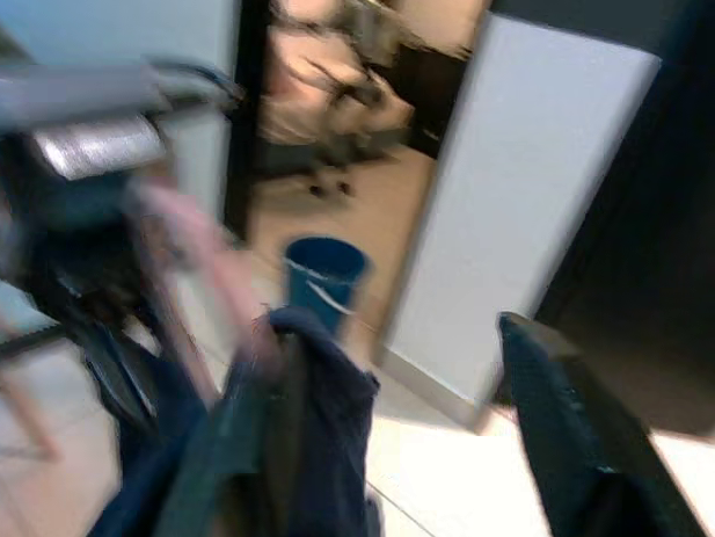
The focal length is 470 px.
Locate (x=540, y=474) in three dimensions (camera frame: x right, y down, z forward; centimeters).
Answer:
(3.1, 3.5, 7.9)

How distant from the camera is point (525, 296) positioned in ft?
3.325

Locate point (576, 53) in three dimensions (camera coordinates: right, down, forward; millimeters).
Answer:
(410, -402, 860)

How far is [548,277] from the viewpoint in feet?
3.206

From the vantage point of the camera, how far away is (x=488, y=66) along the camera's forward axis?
3.098 ft

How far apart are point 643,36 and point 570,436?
38.75 inches

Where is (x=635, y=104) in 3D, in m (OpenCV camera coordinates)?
(0.508, -0.299, 0.838)

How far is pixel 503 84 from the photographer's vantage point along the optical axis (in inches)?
36.95

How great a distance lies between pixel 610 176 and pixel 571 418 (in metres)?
0.953

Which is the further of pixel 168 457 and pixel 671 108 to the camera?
pixel 671 108

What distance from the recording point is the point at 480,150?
3.277ft

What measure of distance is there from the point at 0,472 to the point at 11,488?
0.039 meters

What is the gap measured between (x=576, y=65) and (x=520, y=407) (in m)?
0.955

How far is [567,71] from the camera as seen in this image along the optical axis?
874mm

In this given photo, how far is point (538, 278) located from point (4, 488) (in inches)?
44.21

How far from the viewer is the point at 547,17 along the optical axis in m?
0.868

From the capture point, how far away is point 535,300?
100.3 cm

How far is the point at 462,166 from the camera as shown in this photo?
103.1 centimetres

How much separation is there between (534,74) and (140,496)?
998mm
